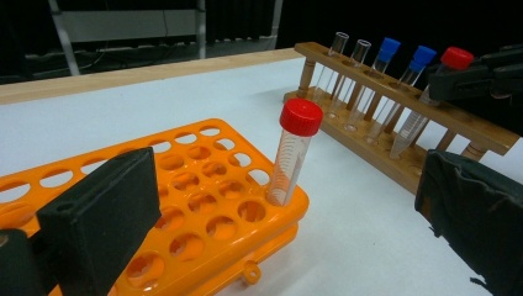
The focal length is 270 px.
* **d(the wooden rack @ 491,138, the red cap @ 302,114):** 18.2cm
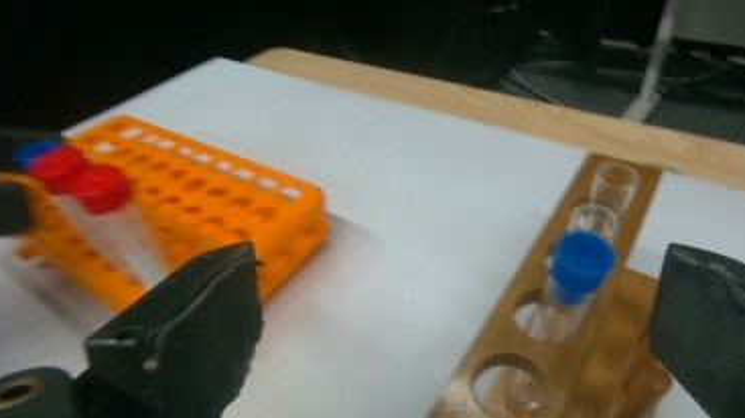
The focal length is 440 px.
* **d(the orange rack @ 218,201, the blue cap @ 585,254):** 23.2cm
